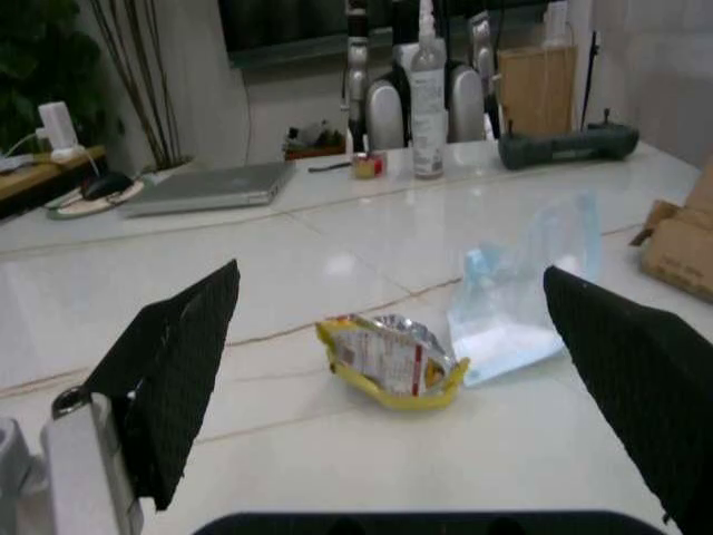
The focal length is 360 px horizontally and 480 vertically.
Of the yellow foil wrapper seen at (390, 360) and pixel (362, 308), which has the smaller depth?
yellow foil wrapper seen at (390, 360)
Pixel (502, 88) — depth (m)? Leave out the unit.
1.922
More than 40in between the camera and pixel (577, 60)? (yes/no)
yes
